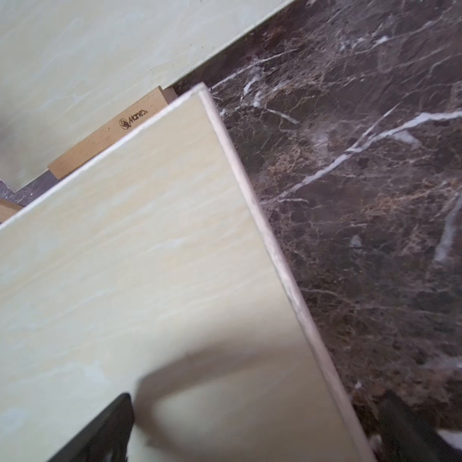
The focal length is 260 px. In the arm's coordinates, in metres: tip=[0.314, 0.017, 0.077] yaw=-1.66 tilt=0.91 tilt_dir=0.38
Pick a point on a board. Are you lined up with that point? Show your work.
Board: at (143, 297)
Spot straight below the gripper: (265, 381)
Offset right in the picture ≈ -0.033 m
Offset up in the picture ≈ 0.027 m
Picture right, in the arm's axes = (cos(yaw), sin(yaw)) = (cos(-1.66), sin(-1.66)) = (-0.089, -0.996)
Picture up, in the arm's axes = (-sin(yaw), cos(yaw)) = (0.996, -0.089)
Move = offset right × picture right + offset up × picture up = -0.033 × (-0.089, -0.996) + 0.027 × (0.996, -0.089) = (0.030, 0.030) m
Goal = tip + move = (0.314, 0.017) + (0.030, 0.030) = (0.344, 0.047) m
Length of the move = √(0.030² + 0.030²) = 0.042 m
Lined up (within 0.02 m)? 0.042 ≥ 0.02, so no
